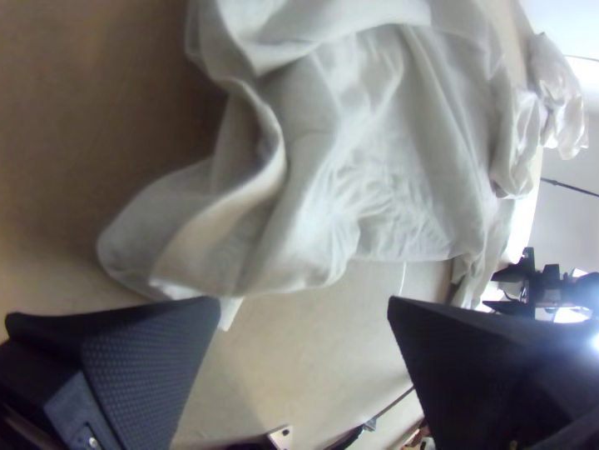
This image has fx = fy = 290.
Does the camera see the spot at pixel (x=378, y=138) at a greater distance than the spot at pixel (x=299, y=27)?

yes

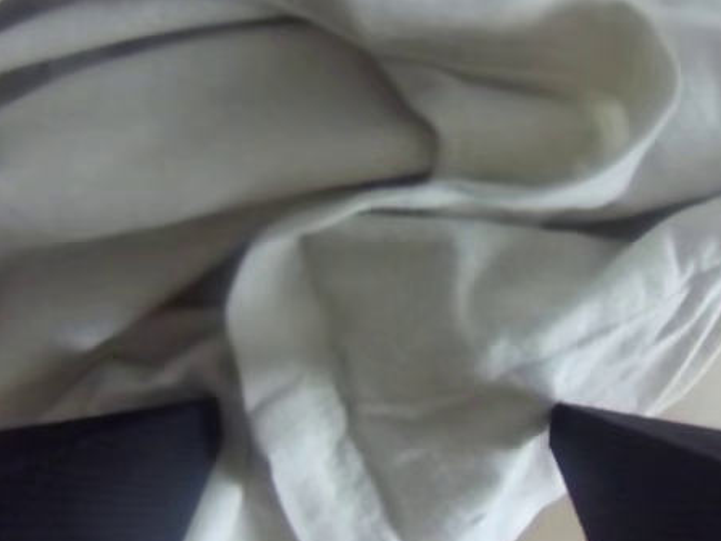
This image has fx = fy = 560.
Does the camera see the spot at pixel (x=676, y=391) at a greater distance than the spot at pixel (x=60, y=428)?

yes

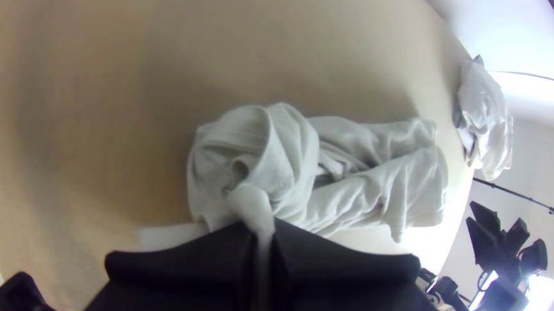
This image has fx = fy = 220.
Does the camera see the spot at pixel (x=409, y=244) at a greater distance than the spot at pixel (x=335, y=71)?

yes

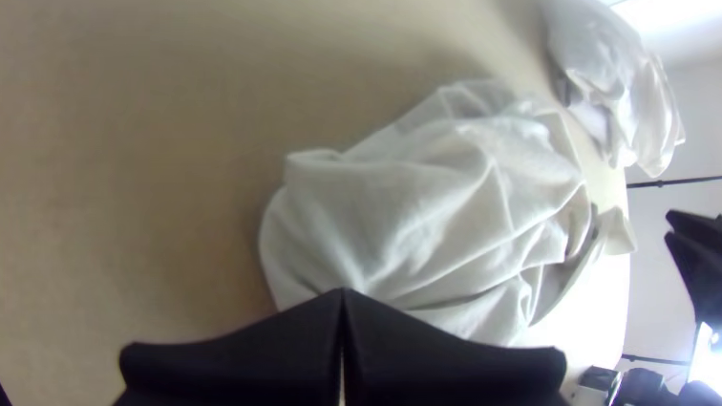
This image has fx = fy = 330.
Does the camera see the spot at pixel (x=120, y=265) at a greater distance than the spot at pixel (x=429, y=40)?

no

